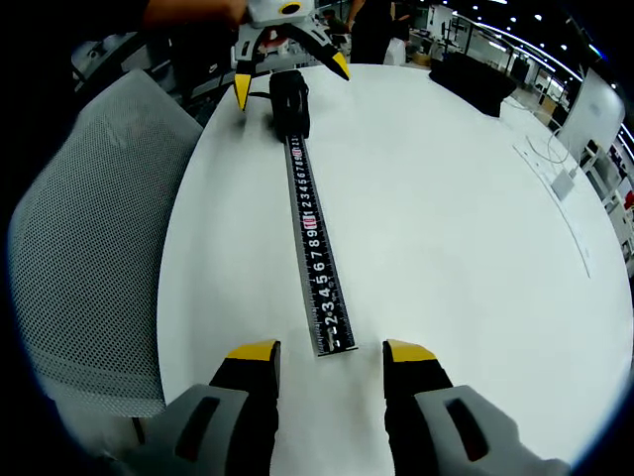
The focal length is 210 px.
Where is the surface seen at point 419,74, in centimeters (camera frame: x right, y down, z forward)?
(28.1, -50.3, 42.9)

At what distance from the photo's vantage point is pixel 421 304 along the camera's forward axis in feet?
0.474

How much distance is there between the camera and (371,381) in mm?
121

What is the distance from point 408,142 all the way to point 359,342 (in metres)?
0.243

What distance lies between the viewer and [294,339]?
13.8 cm

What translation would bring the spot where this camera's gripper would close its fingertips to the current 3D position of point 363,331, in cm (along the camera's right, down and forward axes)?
(2.3, 0.1, 1.3)

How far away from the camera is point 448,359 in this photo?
0.122 m

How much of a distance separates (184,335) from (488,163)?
16.60 inches

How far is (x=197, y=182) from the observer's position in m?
0.223

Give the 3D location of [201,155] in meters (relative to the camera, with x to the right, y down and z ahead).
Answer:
(-0.183, -0.131, 0.253)

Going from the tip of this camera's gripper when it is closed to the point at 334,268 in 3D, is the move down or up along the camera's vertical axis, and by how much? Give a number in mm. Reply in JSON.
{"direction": "up", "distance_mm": 44}

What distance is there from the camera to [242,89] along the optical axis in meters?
0.190

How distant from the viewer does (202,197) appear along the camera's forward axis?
0.209 m

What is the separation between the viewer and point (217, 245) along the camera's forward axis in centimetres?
17.7

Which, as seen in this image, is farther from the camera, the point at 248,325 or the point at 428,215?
the point at 428,215

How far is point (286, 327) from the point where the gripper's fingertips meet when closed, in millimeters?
36

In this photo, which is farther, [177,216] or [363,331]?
[177,216]

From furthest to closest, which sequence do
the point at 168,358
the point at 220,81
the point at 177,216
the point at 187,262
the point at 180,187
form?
the point at 220,81 > the point at 180,187 > the point at 177,216 > the point at 187,262 > the point at 168,358

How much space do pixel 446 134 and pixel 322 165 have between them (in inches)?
8.27

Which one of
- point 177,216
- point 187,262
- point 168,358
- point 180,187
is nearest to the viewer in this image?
point 168,358

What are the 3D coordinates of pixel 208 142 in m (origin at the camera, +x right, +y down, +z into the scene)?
(-0.186, -0.161, 0.270)

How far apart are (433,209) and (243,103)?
247mm

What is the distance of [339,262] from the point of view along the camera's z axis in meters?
0.165

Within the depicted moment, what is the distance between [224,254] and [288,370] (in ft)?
0.367

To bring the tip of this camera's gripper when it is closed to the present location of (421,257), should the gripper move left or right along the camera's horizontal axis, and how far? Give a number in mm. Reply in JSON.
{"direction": "right", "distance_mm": 76}

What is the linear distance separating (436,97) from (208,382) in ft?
1.927

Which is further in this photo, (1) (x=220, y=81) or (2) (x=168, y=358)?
(1) (x=220, y=81)
